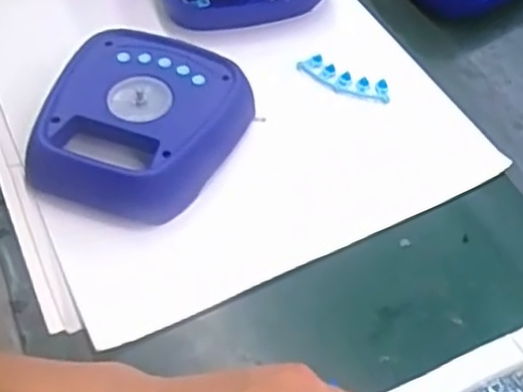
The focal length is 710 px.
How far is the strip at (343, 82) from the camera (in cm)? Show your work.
Opposite edges: (297, 64), (390, 99)
Actual span ≈ 9.6 cm
Span in the image = √((390 − 297)² + (99 − 64)²) = 99 px
Distance = focal length × actual span ÷ span in the image = 710 × 9.6 ÷ 99 = 68.8 cm
